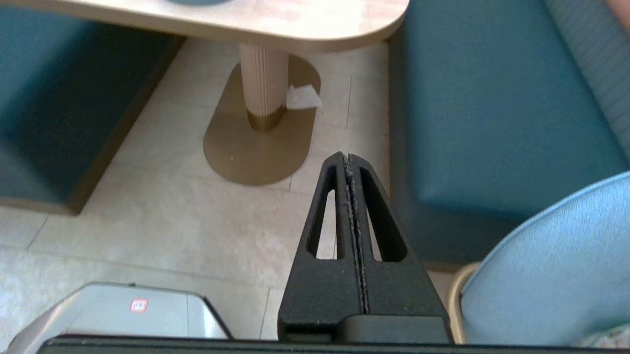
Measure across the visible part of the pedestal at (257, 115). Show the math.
True size ~ 40.7 cm
Opposite edges: (219, 100), (310, 137)
Apparent size = sqrt((310 - 219)**2 + (137 - 100)**2) = 98 px
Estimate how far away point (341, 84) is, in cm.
139.5
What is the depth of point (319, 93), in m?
1.352
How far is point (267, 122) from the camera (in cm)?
118.4
